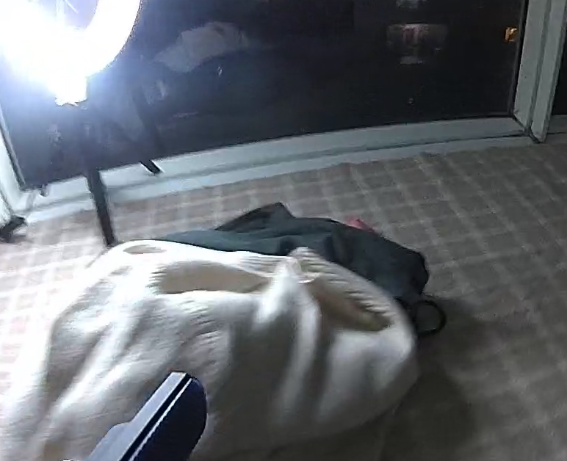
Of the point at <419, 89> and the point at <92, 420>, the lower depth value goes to the point at <92, 420>.
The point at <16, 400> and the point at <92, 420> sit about 8.3 centimeters from each other.
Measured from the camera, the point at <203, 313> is 24.6 centimeters away.
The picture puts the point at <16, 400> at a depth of 24.1 centimeters.
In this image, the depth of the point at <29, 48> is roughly 42.2 centimeters.
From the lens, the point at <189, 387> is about 10.4 centimeters away.
